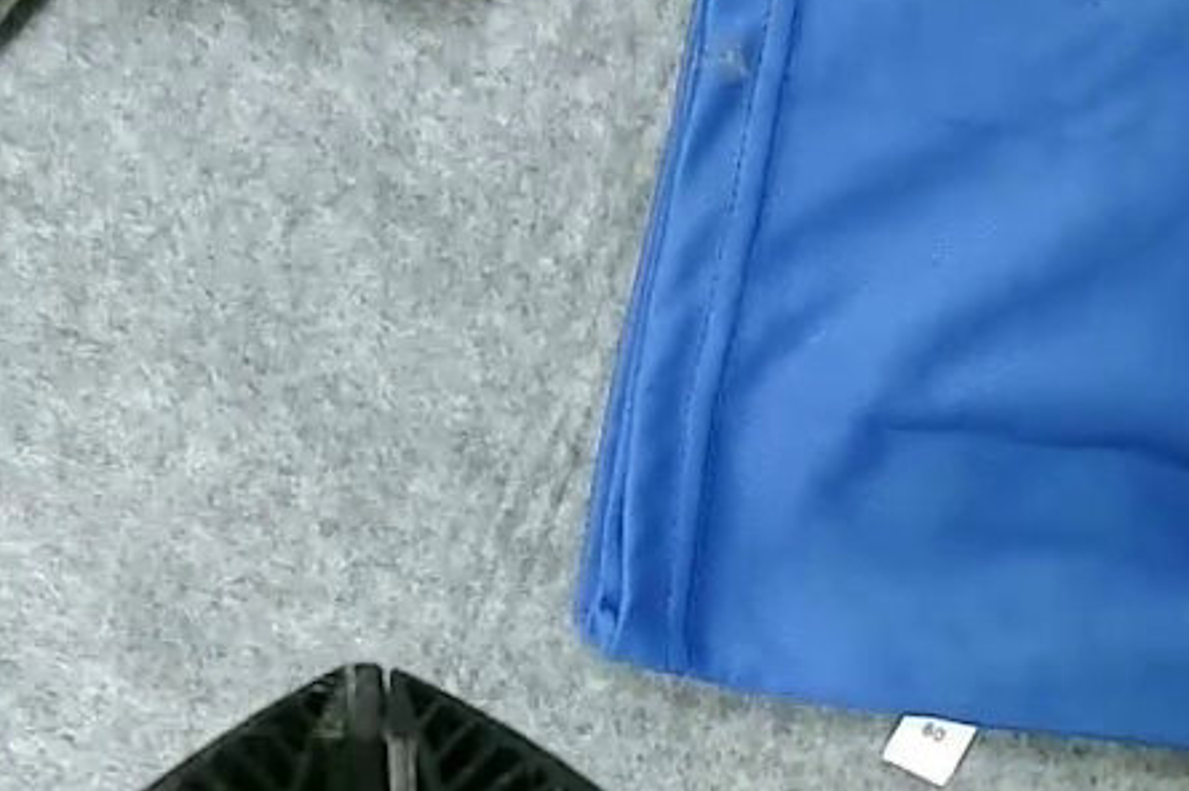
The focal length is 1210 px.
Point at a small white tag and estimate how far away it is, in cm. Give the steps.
Location: (925, 744)
Endpoints: (896, 728), (961, 759)
Size in pixels = √((961 − 896)² + (759 − 728)²) = 72 px
Physical size ≈ 1.4 cm
Depth = focal length × physical size / size in pixels = 1210 × 1.4 / 72 = 23.5 cm
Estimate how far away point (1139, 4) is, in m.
0.234
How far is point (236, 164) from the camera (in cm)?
26.2
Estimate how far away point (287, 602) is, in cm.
27.0
